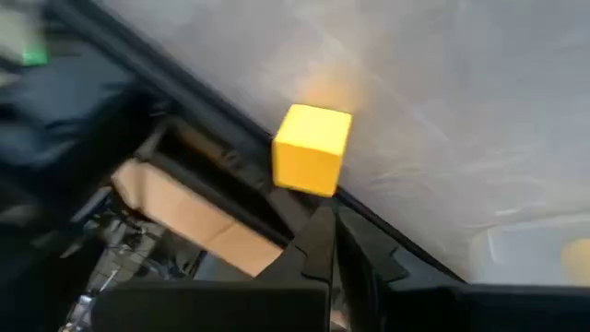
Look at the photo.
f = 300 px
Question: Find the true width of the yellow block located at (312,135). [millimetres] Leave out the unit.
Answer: 31

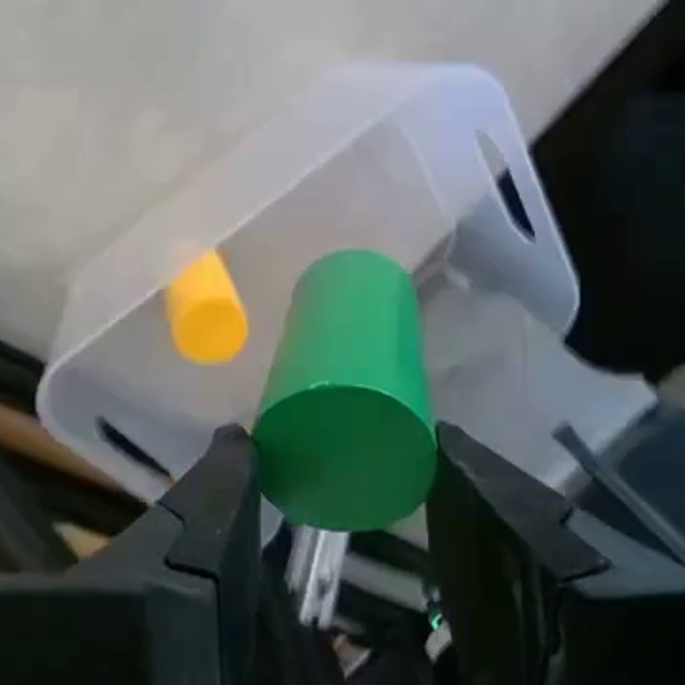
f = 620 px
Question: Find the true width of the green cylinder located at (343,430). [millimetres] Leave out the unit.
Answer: 28

